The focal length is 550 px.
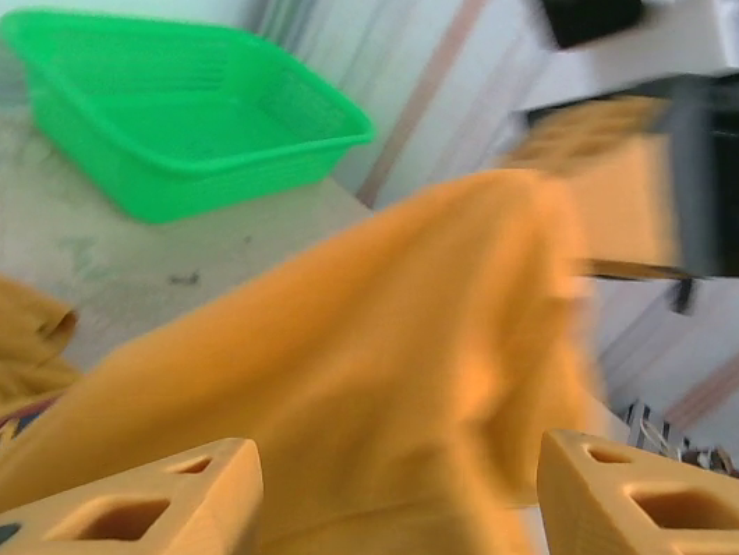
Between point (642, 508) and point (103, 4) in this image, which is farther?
point (103, 4)

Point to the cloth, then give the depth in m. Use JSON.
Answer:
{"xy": [368, 332], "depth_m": 0.128}

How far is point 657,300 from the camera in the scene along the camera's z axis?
65.5 cm

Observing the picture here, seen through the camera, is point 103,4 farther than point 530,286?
Yes

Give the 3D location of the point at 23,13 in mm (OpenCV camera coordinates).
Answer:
(-327, -250, 512)

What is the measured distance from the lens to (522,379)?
0.408 ft

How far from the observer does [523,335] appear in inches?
4.87

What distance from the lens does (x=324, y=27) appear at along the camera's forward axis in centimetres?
78.2

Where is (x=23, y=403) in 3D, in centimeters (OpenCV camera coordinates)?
(-20.1, 7.3, 32.3)

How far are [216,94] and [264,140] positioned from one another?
0.327 feet

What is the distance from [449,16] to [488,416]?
67.7 centimetres

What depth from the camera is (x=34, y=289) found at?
40.8cm

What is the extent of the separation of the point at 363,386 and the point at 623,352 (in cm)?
66.3

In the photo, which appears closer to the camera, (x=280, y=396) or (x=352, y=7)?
(x=280, y=396)

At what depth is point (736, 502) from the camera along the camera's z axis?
0.213 feet

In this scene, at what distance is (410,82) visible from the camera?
0.741 metres

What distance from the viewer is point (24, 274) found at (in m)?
0.427

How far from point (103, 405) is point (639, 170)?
5.59 inches
